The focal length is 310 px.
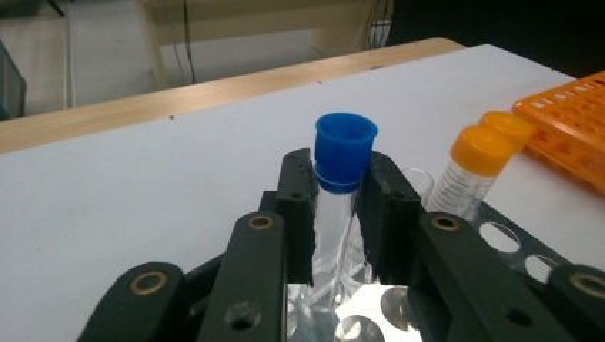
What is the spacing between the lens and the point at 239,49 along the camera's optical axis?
2.142 metres

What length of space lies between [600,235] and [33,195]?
46.7 cm

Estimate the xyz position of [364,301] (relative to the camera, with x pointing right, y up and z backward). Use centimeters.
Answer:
(2.2, -4.5, -10.7)

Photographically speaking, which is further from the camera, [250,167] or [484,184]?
[250,167]

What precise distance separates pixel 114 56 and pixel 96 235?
7.555ft

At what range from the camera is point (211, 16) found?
1.408 meters

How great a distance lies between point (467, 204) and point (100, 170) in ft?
0.948

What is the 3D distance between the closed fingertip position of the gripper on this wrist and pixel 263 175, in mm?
179

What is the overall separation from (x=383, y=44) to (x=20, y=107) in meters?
1.833

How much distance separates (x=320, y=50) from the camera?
7.346 feet

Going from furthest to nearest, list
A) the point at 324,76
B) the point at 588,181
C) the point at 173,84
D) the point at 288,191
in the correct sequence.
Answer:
the point at 173,84 > the point at 324,76 > the point at 588,181 > the point at 288,191

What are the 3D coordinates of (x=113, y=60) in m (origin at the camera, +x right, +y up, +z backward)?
(-1.238, 0.726, -2.015)

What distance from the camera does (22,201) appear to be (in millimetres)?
243

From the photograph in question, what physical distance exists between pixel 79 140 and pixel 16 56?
2428 millimetres

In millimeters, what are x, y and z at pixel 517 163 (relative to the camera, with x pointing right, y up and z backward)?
(227, 8, -324)

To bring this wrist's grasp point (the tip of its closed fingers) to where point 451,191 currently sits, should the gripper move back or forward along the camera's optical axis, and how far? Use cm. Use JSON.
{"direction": "forward", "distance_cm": 2.3}

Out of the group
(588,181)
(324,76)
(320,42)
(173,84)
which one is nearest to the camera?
(588,181)

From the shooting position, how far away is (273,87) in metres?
0.451

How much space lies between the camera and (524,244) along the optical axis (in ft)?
0.502

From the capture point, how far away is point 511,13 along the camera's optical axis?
3.598ft

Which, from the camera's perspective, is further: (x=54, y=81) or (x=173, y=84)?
(x=54, y=81)

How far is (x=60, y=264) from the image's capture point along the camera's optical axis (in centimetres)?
20.6

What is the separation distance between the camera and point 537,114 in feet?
1.010

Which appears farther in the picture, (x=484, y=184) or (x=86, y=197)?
(x=86, y=197)

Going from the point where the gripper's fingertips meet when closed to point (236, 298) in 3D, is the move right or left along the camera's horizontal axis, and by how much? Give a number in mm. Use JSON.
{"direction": "left", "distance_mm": 21}

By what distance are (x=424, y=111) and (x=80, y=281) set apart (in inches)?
15.06

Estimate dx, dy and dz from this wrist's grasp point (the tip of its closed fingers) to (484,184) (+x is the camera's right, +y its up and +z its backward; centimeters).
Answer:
(6.5, -0.4, -1.5)
